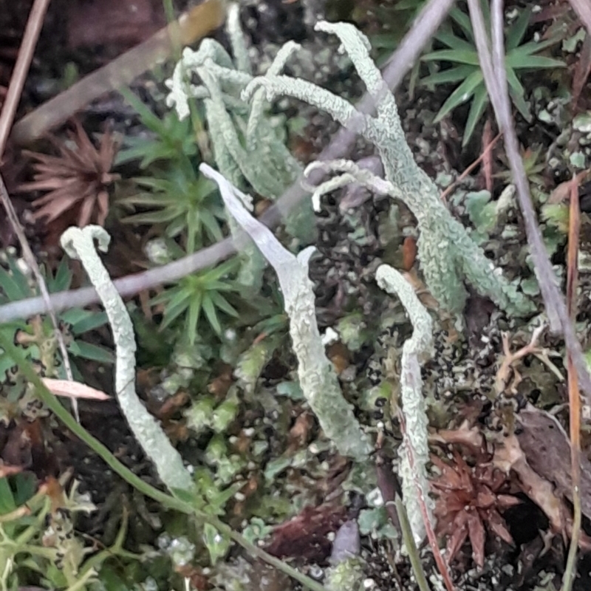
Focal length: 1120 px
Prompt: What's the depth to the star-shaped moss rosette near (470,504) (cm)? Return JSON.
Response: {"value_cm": 11.6}

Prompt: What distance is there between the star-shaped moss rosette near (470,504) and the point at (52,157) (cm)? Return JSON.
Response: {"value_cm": 6.1}

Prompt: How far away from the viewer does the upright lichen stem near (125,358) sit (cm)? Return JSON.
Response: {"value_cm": 11.8}

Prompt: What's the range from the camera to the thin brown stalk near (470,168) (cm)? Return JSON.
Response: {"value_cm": 12.2}

